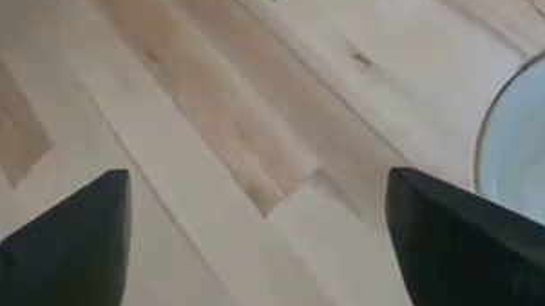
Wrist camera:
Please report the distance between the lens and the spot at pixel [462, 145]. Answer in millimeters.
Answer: 316 mm
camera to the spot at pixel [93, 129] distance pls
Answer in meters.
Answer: 0.401 m
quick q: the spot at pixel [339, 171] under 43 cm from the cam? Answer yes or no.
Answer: yes
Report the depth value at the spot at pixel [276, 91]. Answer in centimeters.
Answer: 35.9 cm
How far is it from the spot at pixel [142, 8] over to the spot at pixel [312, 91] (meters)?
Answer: 0.146 m
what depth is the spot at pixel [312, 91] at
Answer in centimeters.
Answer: 35.1 cm
